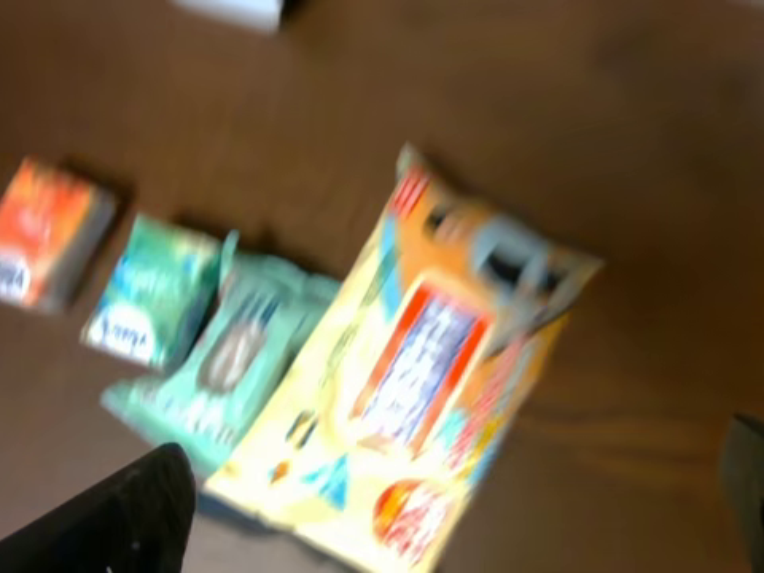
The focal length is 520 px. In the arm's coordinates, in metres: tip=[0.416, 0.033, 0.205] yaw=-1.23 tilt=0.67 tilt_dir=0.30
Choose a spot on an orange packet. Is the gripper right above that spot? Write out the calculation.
Orange packet: pixel (43, 231)
Spot straight below the gripper: (429, 434)
Offset right in the image ≈ -0.220 m
Offset up in the image ≈ 0.108 m
Image right, in the arm's axes = (cos(yaw), sin(yaw)) = (cos(-1.23), sin(-1.23)) = (0.334, -0.942)
Image up, in the arm's axes = (-sin(yaw), cos(yaw)) = (0.942, 0.334)
Move = offset right * image right + offset up * image up = -0.220 * (0.334, -0.942) + 0.108 * (0.942, 0.334) = (0.028, 0.243) m
Target = tip + move = (0.416, 0.033) + (0.028, 0.243) = (0.444, 0.276) m
Distance to move = sqrt(0.028^2 + 0.243^2) = 0.245 m
Lined up (within 0.02 m)? 0.245 >= 0.02, so no
